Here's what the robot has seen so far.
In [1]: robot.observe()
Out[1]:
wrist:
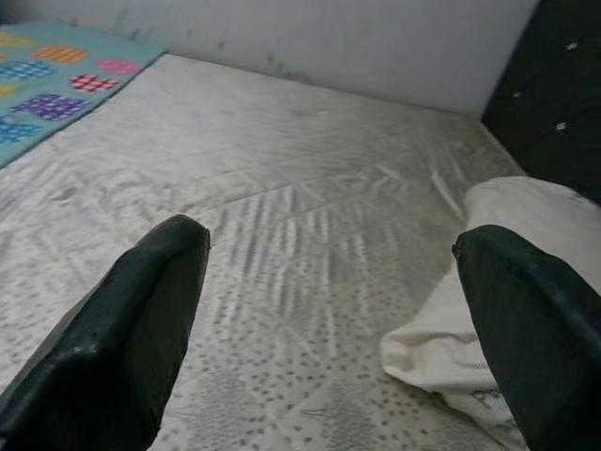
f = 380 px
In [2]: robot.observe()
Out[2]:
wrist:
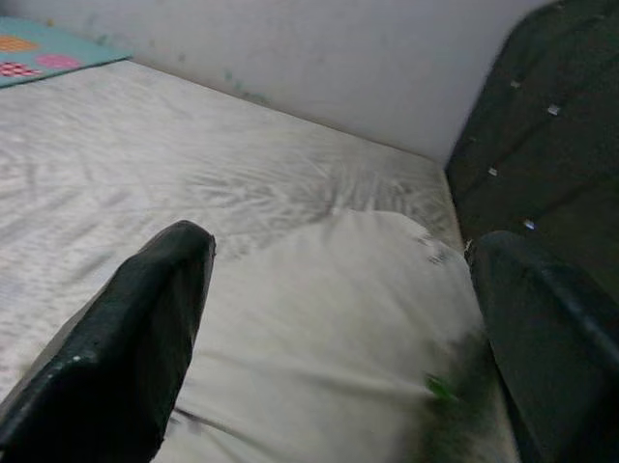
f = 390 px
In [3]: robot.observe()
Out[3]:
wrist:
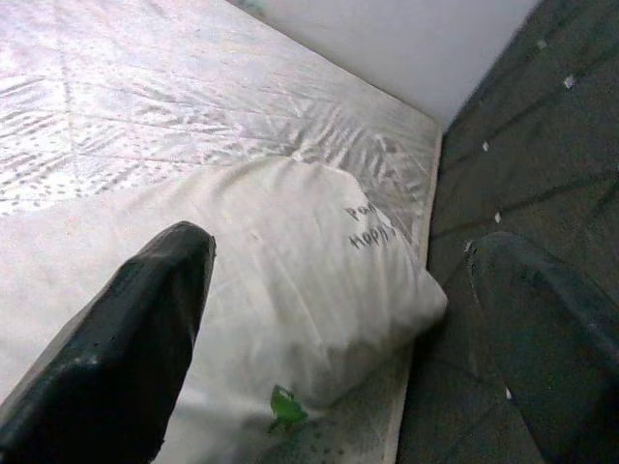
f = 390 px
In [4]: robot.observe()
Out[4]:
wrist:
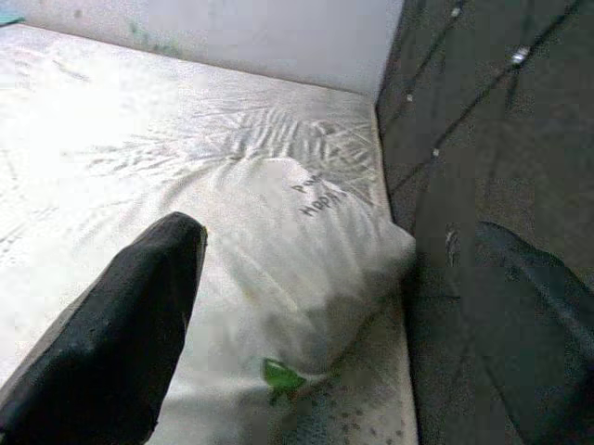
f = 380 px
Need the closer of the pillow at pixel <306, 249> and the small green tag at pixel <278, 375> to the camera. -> the small green tag
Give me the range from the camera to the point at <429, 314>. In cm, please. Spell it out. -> forty-nine centimetres
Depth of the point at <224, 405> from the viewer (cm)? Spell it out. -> thirty centimetres
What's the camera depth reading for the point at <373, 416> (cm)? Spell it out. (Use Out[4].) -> forty-five centimetres
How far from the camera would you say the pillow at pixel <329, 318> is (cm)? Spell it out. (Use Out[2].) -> forty-three centimetres
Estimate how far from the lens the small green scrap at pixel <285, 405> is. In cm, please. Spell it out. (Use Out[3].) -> thirty-four centimetres
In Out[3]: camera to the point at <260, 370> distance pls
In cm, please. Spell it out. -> thirty-three centimetres
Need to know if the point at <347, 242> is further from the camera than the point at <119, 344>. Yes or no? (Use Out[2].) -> yes
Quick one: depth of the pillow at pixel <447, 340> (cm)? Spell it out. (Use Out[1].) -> fifty centimetres
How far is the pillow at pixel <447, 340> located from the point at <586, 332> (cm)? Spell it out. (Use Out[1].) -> forty-eight centimetres
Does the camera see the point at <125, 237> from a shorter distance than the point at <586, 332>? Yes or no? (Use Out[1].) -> no
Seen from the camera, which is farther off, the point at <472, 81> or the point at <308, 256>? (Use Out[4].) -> the point at <472, 81>
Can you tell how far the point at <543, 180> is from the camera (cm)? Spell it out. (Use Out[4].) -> thirty-two centimetres
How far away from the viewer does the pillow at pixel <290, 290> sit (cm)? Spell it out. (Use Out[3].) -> thirty-nine centimetres
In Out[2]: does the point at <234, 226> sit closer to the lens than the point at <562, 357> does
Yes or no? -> no
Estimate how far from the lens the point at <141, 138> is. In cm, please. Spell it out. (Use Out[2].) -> one hundred centimetres
